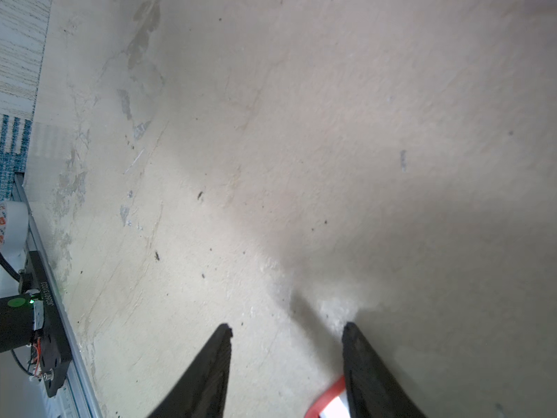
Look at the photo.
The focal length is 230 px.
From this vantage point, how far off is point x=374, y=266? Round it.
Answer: 9 cm
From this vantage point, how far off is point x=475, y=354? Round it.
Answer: 7 cm
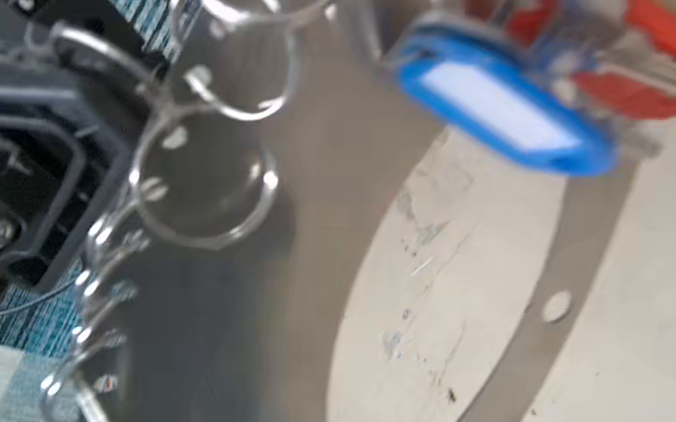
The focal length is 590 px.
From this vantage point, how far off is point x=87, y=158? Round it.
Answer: 11 cm
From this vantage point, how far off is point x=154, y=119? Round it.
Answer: 10 cm
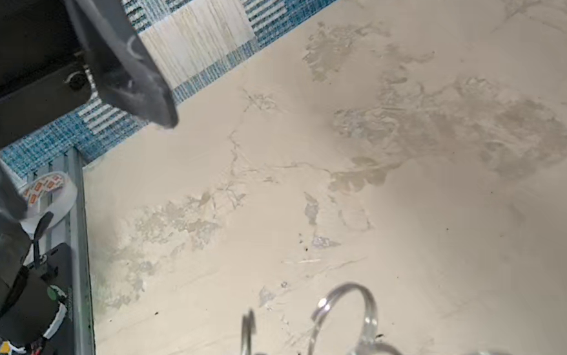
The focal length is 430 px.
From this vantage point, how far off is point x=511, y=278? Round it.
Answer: 35 cm
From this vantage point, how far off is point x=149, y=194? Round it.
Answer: 56 cm
